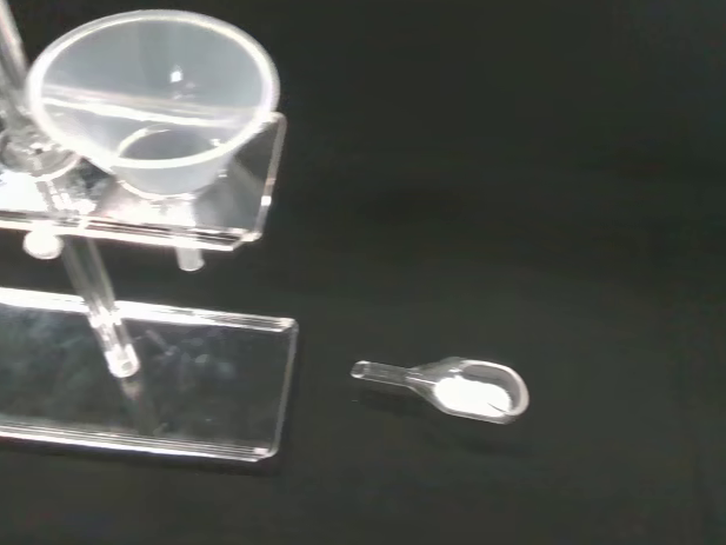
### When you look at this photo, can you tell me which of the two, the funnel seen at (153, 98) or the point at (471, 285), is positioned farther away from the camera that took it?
point at (471, 285)

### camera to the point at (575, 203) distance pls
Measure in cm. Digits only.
55.9

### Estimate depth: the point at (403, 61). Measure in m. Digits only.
0.657

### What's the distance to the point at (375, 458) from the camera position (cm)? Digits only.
41.8

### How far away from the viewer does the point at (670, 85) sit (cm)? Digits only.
66.0

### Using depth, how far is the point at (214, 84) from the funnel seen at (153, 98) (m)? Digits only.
0.029

